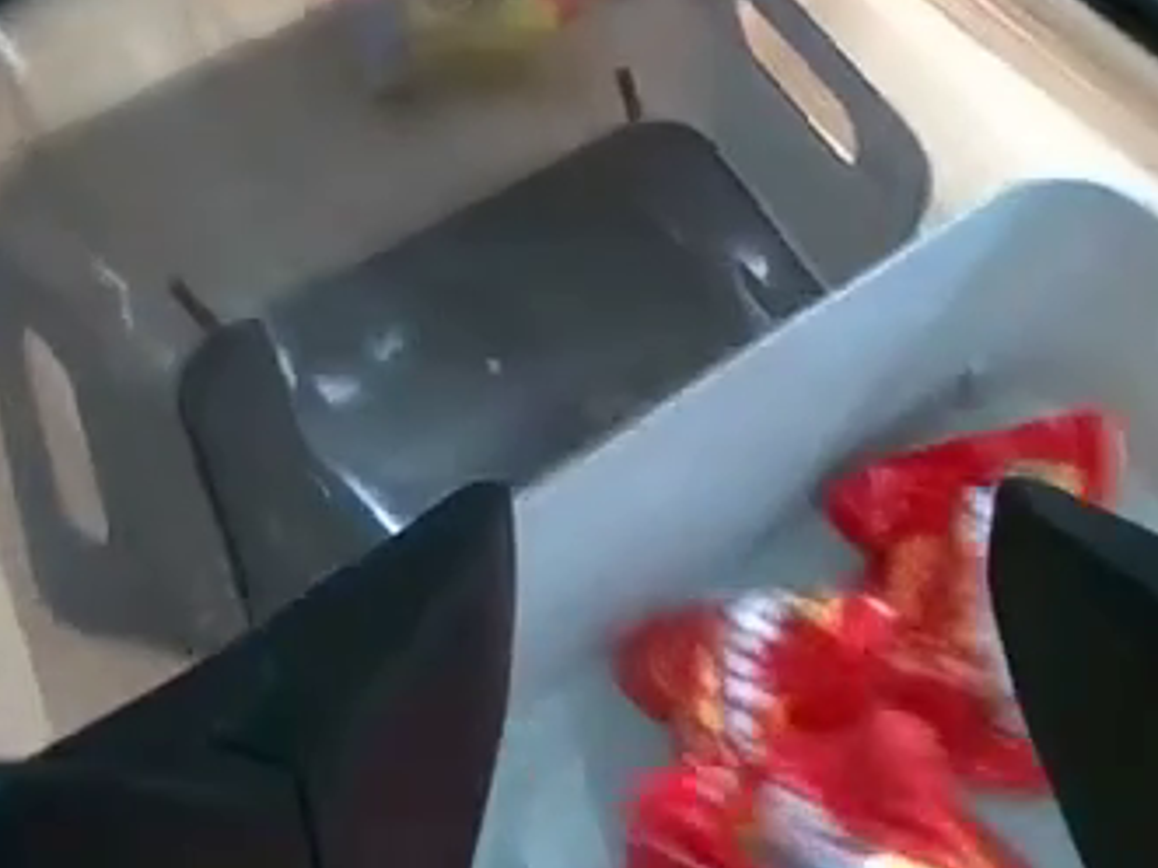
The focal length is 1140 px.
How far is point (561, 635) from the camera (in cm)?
25.0
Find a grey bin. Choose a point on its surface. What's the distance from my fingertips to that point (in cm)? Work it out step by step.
Where the fingertips would meet: pixel (772, 529), depth ~ 10.9 cm
Grey bin: pixel (365, 267), depth ~ 34.2 cm
Ahead = object depth - fingertip depth = 34.2 - 10.9 = 23.3 cm
Right of the fingertips ~ -10.0 cm
Down from the fingertips ~ -3.9 cm
Total distance = sqrt(ahead**2 + right**2 + down**2) = sqrt(23.3**2 + (-10.0)**2 + (-3.9)**2) = 25.7 cm
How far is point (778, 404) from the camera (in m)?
0.237
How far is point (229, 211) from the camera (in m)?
0.327
